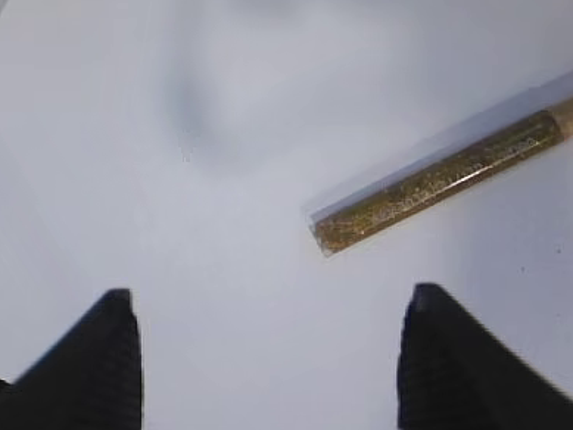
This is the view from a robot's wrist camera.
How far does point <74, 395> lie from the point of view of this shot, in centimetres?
about 8.7 cm
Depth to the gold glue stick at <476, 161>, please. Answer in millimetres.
about 267 mm
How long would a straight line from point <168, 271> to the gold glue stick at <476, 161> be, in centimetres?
about 12.8 cm
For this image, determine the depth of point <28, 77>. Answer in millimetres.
about 271 mm
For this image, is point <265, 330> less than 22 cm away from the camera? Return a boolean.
false
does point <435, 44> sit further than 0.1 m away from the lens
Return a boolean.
true
